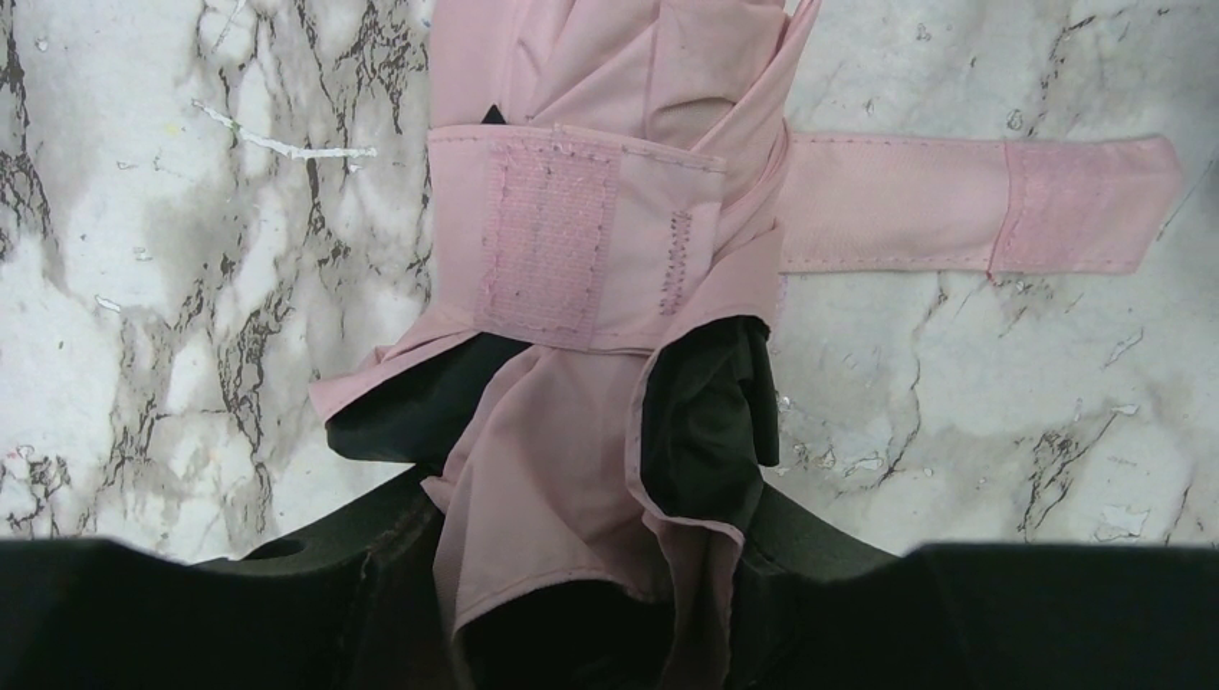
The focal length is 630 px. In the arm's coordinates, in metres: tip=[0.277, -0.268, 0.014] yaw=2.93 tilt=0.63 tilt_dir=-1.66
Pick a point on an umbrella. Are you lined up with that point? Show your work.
Umbrella: at (633, 193)
Spot straight below the gripper: (588, 421)
Gap right in the picture ≈ 0.014 m
Gap up in the picture ≈ 0.055 m
Picture right, in the arm's axes = (cos(yaw), sin(yaw)) = (cos(2.93), sin(2.93)) = (-0.978, 0.210)
Picture up, in the arm's axes = (-sin(yaw), cos(yaw)) = (-0.210, -0.978)
Move = gap right × picture right + gap up × picture up = 0.014 × (-0.978, 0.210) + 0.055 × (-0.210, -0.978) = (-0.025, -0.051) m
New position = tip + move = (0.277, -0.268) + (-0.025, -0.051) = (0.252, -0.319) m
Length of the move = √((-0.025)² + (-0.051)²) = 0.057 m
Lined up (within 0.02 m)? 0.057 ≥ 0.02, so no
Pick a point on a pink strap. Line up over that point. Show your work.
Pink strap: at (894, 204)
Spot straight below the gripper: (588, 421)
Gap right in the picture ≈ 0.068 m
Gap up in the picture ≈ 0.054 m
Picture right, in the arm's axes = (cos(yaw), sin(yaw)) = (cos(2.93), sin(2.93)) = (-0.978, 0.210)
Picture up, in the arm's axes = (-sin(yaw), cos(yaw)) = (-0.210, -0.978)
Move = gap right × picture right + gap up × picture up = 0.068 × (-0.978, 0.210) + 0.054 × (-0.210, -0.978) = (-0.078, -0.039) m
New position = tip + move = (0.277, -0.268) + (-0.078, -0.039) = (0.199, -0.307) m
Length of the move = √((-0.078)² + (-0.039)²) = 0.087 m
Lined up already (within 0.02 m)? 0.087 ≥ 0.02, so no
